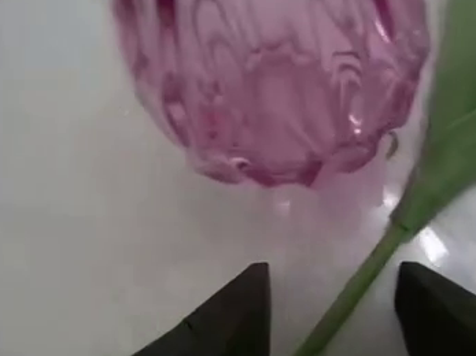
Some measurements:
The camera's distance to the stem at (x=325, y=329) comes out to four inches.
